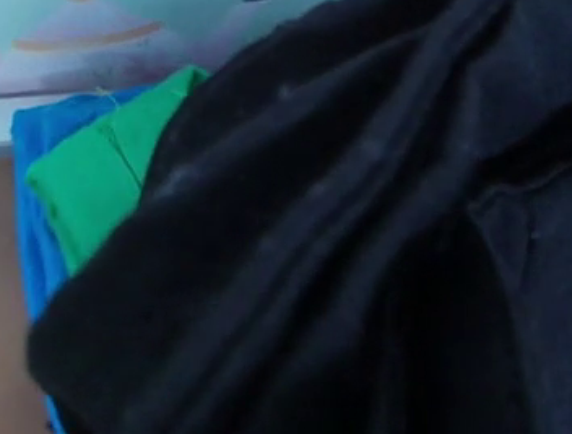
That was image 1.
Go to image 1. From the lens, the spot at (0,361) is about 21.4 cm away.
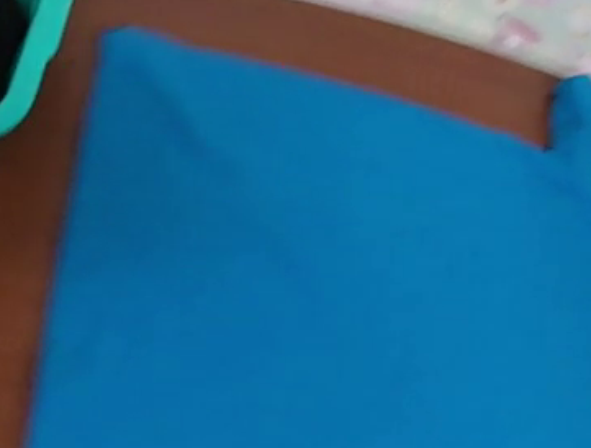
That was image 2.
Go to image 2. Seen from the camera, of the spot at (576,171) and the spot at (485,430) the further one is the spot at (576,171).
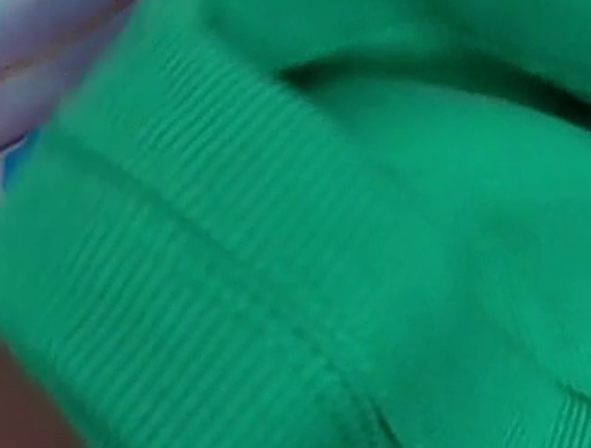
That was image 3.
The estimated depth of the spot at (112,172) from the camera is 8.4 cm.
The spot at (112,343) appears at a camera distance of 8.0 cm.
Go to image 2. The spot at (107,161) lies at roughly 42.8 cm from the camera.
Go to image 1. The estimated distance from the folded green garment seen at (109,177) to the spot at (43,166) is 2.1 cm.
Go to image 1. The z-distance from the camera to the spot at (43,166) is 19.3 cm.
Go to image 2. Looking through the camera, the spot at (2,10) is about 39.6 cm away.
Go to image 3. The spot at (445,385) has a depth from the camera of 10.8 cm.
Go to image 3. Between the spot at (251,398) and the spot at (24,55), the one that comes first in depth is the spot at (251,398).
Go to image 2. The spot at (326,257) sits 45.5 cm from the camera.
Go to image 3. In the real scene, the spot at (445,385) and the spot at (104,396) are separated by 5.1 cm, point to point.
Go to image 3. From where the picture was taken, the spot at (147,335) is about 8.1 cm away.
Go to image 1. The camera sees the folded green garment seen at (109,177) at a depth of 19.3 cm.
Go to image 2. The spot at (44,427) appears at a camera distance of 34.1 cm.
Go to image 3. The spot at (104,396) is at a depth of 7.9 cm.
